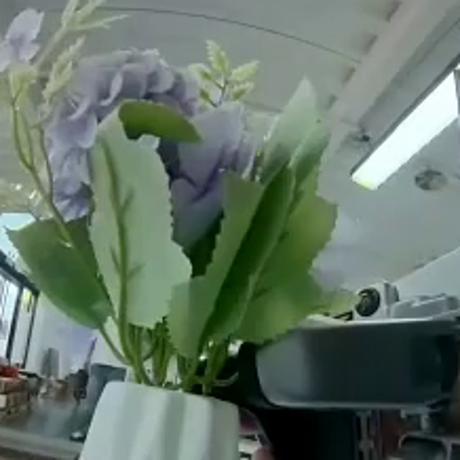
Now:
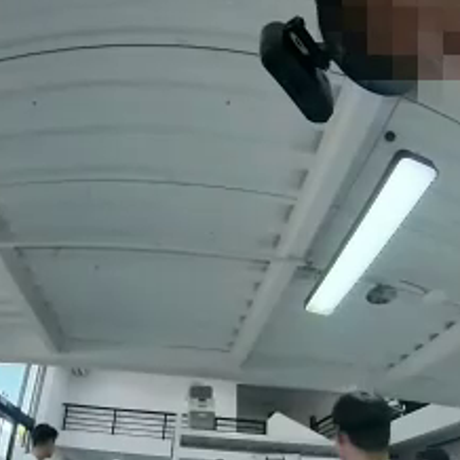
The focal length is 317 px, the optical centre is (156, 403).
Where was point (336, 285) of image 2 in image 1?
[386, 160]
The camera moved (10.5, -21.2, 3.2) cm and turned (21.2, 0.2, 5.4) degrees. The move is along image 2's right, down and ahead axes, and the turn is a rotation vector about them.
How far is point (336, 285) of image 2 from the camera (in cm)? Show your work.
Match in image 1: (386, 160)
Lens distortion: too large to triangulate
Depth ≈ 168.1 cm
